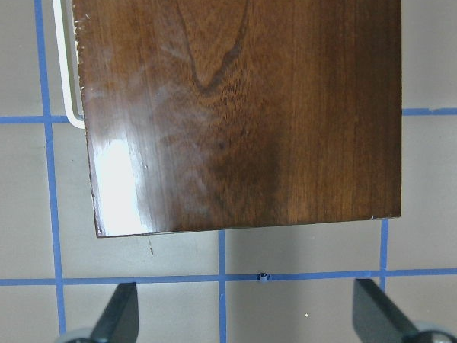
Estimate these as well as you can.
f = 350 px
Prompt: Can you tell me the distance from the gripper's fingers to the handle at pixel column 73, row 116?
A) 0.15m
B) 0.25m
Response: B

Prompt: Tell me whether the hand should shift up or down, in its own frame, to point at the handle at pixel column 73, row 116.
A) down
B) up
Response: B

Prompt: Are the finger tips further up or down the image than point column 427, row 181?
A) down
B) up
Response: A

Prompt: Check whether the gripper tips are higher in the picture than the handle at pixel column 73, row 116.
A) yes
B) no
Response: B

